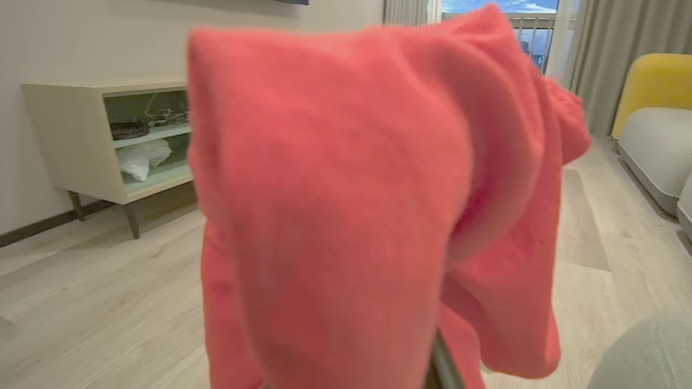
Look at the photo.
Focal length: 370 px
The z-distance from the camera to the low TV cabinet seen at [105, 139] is 113.4 cm.
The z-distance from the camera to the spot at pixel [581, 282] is 108.1 cm.
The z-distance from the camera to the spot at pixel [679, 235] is 134.8 cm.
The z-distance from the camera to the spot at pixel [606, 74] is 311.1 cm.
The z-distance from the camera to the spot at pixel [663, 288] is 104.0 cm.
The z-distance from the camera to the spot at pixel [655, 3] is 282.5 cm.
